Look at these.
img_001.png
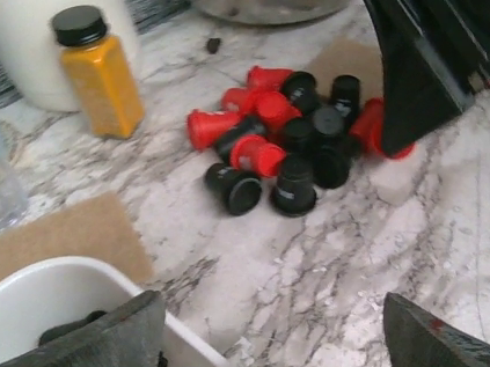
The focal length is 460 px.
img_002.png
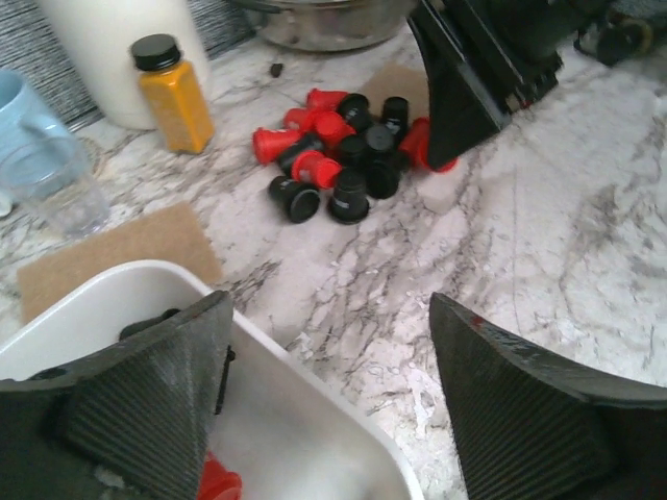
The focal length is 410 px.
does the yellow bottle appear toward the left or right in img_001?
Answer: Left
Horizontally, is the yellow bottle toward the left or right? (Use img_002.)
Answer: Left
